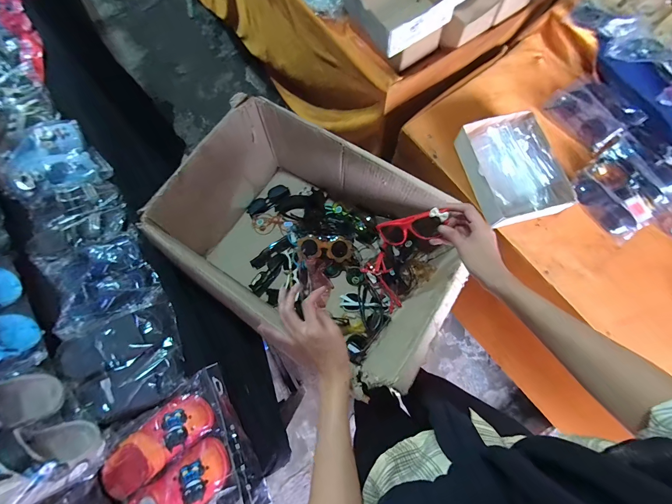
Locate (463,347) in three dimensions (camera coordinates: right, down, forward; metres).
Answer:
(0.509, 0.379, 1.199)

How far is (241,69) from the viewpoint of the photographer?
159.0 centimetres

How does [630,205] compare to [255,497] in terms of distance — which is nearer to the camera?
[255,497]

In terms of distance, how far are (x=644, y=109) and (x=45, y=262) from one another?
1228 mm

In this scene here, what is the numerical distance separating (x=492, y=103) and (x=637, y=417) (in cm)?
62.1

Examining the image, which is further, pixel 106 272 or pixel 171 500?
pixel 106 272

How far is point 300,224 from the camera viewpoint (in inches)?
29.83

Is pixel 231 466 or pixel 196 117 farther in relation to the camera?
pixel 196 117

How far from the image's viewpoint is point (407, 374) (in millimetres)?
473

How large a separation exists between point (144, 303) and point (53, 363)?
0.167 m

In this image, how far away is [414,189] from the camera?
0.582m

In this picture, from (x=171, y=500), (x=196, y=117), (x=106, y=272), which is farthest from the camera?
(x=196, y=117)

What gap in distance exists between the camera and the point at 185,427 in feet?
1.631

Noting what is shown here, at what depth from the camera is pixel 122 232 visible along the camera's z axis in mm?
595

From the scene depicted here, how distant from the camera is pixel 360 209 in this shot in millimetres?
773

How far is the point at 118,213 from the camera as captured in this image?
24.46 inches

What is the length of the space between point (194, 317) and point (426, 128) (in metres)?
0.620

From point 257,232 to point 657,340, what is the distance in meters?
0.850

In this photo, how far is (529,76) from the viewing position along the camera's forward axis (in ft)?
2.302

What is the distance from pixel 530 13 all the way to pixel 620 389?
82.3cm

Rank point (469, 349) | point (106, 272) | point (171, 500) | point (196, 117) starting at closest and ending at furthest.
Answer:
point (171, 500), point (106, 272), point (469, 349), point (196, 117)

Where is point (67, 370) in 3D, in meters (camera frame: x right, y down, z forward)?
(-0.469, 0.207, 0.525)

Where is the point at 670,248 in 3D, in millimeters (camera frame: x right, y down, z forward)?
(638, -6, 574)
